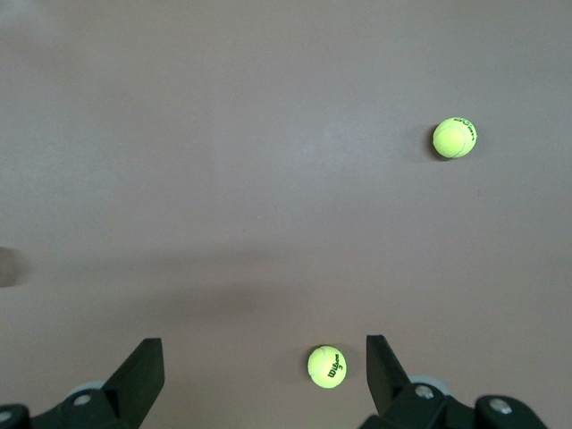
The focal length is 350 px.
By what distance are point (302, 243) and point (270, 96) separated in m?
0.266

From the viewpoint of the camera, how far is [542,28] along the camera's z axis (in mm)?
596

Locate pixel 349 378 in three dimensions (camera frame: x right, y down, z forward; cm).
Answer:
(11.7, 30.9, 65.3)

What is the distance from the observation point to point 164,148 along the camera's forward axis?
23.88 inches

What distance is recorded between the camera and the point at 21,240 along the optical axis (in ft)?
2.023

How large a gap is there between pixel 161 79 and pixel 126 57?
2.75 inches

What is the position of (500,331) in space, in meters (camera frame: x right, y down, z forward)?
(0.403, 0.218, 0.648)

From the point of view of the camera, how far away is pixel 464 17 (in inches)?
23.36

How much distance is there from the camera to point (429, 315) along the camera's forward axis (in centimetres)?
64.3

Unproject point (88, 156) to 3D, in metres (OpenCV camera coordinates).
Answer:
(-0.353, -0.104, 0.605)

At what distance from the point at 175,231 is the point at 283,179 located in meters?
0.215

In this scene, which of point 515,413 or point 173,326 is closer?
point 515,413

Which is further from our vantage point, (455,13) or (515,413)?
(455,13)

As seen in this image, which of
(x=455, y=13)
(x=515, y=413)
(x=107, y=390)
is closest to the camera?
(x=515, y=413)

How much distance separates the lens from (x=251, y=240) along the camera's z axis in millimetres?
624

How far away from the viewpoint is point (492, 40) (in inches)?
23.53

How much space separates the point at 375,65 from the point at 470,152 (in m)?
0.229

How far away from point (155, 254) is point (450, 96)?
23.56 inches

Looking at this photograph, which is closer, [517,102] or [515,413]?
[515,413]

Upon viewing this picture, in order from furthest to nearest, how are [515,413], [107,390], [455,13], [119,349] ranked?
[119,349], [455,13], [107,390], [515,413]

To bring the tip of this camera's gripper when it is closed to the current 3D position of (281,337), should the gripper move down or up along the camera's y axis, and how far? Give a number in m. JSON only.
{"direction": "down", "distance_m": 0.166}

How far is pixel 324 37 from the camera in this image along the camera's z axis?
1.947 ft

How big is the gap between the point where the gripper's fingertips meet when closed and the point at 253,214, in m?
0.464

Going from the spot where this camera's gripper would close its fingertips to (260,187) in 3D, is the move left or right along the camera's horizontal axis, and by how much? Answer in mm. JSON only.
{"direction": "left", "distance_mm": 38}

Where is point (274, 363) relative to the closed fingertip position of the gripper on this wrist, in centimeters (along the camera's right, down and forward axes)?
(-1.4, 21.7, 48.3)

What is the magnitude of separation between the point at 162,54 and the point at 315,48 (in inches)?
10.44

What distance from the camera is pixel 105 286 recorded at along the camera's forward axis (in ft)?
2.060
